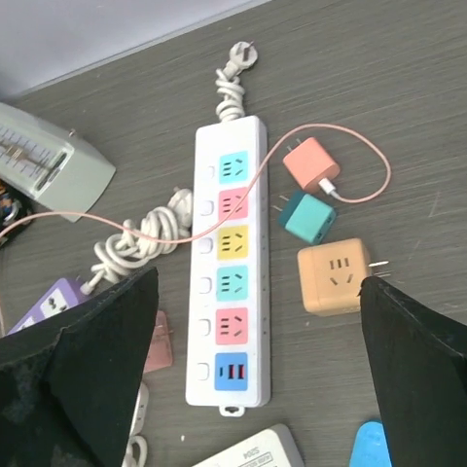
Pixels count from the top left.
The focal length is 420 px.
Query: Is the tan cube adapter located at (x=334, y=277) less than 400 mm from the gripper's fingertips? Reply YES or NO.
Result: YES
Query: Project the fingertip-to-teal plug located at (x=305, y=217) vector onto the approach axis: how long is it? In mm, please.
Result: 194
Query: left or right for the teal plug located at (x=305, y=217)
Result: right
